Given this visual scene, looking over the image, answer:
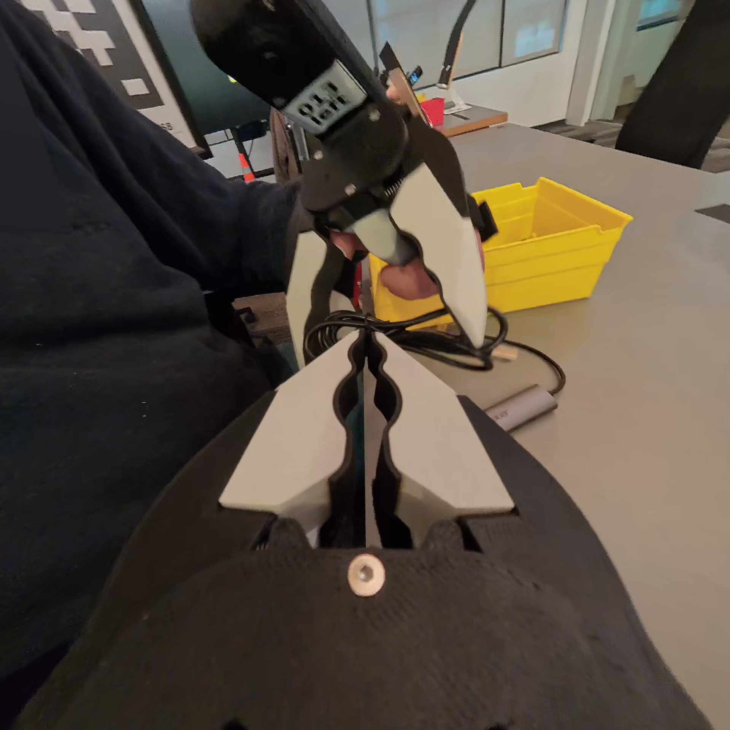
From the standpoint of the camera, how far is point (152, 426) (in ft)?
0.696

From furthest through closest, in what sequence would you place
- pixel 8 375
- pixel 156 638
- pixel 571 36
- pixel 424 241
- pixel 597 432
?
pixel 571 36 → pixel 597 432 → pixel 8 375 → pixel 424 241 → pixel 156 638

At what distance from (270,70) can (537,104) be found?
566.3 centimetres

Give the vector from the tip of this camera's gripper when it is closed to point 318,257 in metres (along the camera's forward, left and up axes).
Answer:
(0.029, 0.028, 0.049)

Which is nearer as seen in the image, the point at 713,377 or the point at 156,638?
the point at 156,638

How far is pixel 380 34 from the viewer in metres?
3.663

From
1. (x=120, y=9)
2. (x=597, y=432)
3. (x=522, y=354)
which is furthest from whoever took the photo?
(x=120, y=9)

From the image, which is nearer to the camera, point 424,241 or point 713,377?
point 424,241

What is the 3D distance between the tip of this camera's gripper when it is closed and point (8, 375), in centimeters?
19.7

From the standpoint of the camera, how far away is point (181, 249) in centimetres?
33.7

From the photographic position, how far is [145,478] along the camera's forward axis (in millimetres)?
202

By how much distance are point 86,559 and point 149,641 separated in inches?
7.72

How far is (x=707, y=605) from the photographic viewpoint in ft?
0.593

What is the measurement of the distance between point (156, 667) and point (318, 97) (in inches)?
8.40

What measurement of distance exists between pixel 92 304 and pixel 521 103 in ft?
18.416

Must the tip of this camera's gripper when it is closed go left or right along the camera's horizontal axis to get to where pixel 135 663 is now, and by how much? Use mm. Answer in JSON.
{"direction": "left", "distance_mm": 31}

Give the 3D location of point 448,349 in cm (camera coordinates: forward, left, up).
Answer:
(14.0, -3.8, 0.7)

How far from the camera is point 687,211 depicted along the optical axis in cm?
52.2

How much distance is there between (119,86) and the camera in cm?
50.5

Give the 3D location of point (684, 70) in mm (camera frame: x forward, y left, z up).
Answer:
(946, -986, 910)

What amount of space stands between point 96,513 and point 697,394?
474mm

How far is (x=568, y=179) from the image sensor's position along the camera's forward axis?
76.3 cm

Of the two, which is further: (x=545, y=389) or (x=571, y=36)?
(x=571, y=36)

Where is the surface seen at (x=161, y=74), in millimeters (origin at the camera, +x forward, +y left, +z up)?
(548, 364, 520)

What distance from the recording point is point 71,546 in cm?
16.8

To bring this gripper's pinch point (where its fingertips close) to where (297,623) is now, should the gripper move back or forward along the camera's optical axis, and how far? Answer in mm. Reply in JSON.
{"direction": "back", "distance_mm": 108}

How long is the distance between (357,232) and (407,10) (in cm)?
526.4
